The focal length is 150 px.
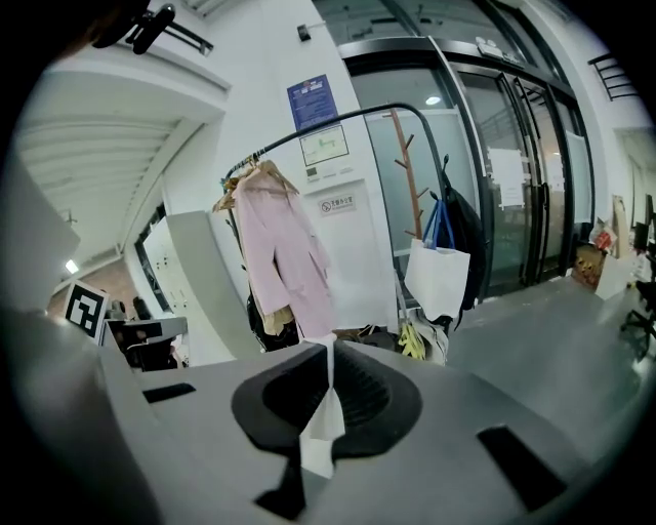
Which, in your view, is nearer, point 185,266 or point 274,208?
point 274,208

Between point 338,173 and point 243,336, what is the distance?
2.420m

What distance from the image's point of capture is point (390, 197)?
4.724 ft

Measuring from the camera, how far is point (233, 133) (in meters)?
1.323

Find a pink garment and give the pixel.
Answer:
[287,252]

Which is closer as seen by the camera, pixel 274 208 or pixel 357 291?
pixel 274 208

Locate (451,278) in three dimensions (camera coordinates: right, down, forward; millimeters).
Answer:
(743, 98, 787)

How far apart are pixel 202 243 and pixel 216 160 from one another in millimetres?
1075

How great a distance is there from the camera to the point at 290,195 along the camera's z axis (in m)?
0.915

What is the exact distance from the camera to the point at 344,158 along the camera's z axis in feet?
3.458

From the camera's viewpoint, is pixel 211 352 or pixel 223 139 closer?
pixel 223 139

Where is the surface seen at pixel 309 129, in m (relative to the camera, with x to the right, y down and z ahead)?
(-0.120, -0.833, 0.795)

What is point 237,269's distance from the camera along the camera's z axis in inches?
76.14

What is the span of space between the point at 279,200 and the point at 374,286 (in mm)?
1146

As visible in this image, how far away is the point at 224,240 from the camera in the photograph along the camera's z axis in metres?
1.827

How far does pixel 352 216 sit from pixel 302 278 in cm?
68.7

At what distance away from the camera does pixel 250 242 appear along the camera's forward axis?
0.680m

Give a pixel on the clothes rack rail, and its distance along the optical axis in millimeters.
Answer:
[337,119], 744 millimeters

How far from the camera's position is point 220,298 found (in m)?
1.816
